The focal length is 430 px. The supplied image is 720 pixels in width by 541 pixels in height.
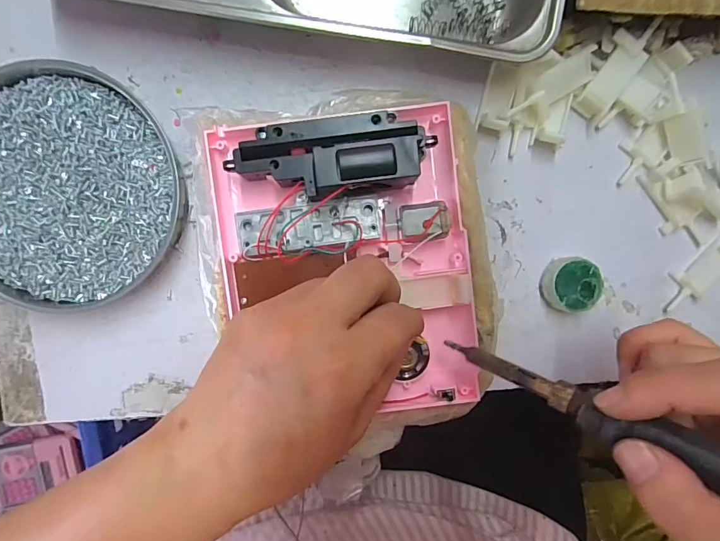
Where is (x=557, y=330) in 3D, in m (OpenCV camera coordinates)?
(0.127, 0.039, 0.279)

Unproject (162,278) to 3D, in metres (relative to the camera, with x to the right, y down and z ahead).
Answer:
(-0.125, 0.005, 0.269)

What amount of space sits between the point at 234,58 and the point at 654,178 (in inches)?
10.60

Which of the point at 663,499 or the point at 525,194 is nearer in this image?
the point at 663,499

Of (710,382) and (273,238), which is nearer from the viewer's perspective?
(710,382)

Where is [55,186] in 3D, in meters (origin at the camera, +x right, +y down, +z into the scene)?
(-0.181, -0.050, 0.254)

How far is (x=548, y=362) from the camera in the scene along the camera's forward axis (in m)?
0.282

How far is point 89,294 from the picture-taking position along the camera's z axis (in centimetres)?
25.3

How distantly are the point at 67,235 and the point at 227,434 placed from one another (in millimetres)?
170

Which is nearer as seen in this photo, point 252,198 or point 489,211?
point 252,198

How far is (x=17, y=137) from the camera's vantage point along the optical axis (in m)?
0.248

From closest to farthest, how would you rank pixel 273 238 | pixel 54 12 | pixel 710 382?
pixel 710 382
pixel 273 238
pixel 54 12

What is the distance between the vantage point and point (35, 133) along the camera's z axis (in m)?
0.249

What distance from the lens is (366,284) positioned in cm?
18.4

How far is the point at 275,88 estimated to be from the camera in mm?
269

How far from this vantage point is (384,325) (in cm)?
18.5

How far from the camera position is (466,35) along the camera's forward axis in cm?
26.3

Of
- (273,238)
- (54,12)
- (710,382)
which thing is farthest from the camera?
(54,12)

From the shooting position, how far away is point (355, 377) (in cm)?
16.6

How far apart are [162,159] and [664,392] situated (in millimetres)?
266

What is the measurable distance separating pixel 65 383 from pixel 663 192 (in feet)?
1.302

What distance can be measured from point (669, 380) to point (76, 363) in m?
0.317

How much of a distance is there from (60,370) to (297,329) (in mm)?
201
